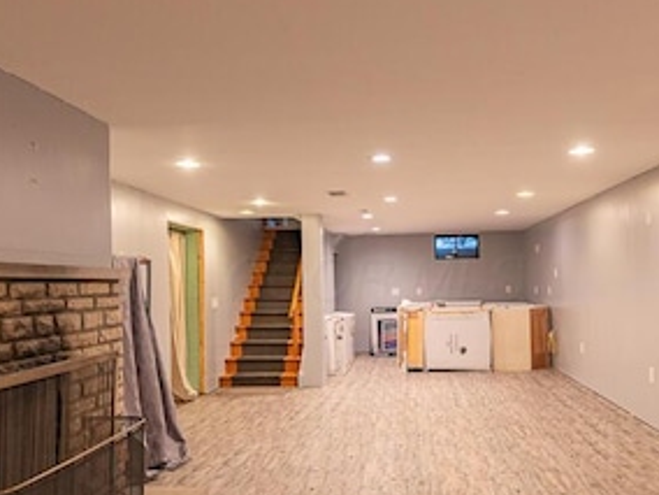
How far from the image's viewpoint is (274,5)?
2349mm

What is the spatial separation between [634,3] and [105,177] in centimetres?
285

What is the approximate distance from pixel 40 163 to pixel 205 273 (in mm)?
5343

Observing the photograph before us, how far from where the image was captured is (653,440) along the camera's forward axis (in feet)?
17.4

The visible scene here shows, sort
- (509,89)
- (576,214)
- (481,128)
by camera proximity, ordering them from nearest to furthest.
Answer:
(509,89)
(481,128)
(576,214)

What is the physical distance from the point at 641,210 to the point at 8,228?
201 inches

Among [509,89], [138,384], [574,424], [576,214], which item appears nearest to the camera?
[509,89]

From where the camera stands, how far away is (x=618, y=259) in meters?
6.78

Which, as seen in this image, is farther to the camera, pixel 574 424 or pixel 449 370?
pixel 449 370

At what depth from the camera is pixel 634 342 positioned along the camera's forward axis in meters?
6.30

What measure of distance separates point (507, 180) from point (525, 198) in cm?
154

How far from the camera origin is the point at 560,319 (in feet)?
31.3

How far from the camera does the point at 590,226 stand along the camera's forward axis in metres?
7.81

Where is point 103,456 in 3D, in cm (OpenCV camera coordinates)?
(-105, 98, 329)

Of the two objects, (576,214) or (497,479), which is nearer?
(497,479)

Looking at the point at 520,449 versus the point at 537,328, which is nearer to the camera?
the point at 520,449

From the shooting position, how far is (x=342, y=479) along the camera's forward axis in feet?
15.0

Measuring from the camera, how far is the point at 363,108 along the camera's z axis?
12.0 feet

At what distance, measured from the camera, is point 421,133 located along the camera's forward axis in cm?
423

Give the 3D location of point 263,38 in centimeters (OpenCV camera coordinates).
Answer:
(-24, -77, 265)

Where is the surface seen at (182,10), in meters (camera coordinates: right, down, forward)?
(-0.48, -0.79, 2.41)

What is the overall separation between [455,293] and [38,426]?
407 inches

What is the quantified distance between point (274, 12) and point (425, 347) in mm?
8008
